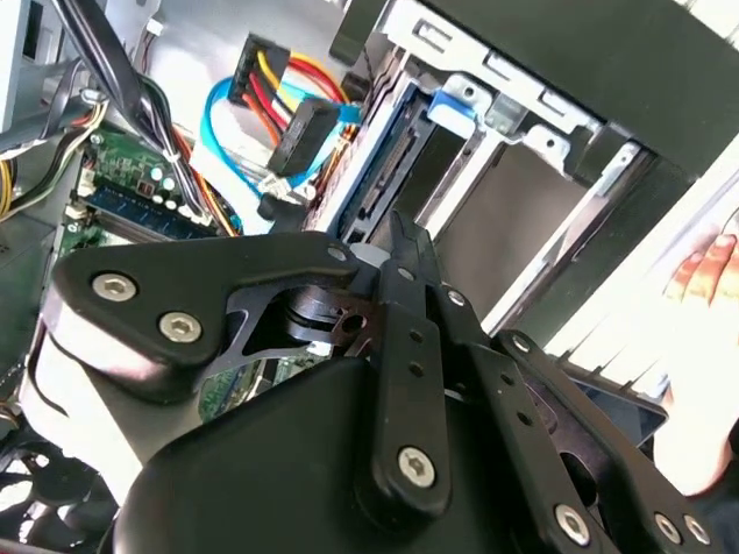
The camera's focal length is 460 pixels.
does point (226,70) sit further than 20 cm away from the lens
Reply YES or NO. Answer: YES
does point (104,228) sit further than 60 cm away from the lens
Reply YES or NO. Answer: NO
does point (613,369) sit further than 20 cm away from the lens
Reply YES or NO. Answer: YES
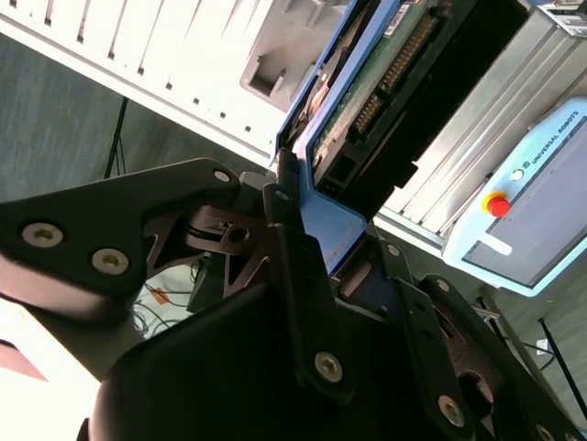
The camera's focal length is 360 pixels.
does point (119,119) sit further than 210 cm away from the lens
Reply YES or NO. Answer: NO
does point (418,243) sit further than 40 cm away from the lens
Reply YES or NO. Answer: YES
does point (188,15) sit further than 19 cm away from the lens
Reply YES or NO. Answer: YES
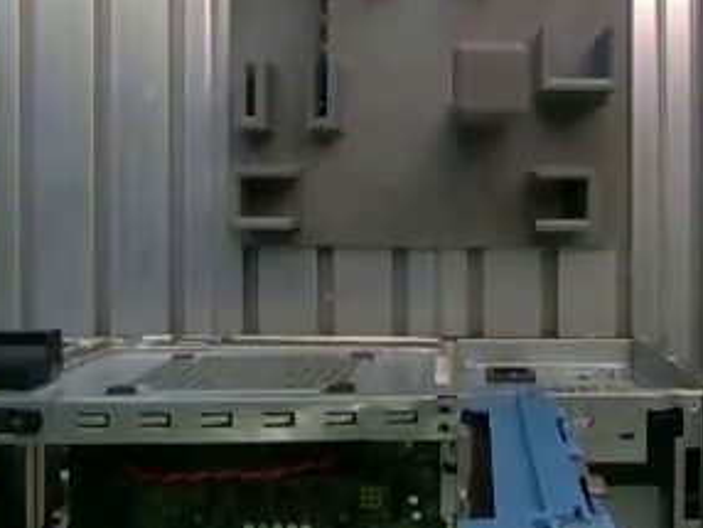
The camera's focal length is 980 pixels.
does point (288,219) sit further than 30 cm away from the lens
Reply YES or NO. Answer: YES
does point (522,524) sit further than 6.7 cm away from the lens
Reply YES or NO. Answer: YES
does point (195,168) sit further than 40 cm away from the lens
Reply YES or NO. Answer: YES
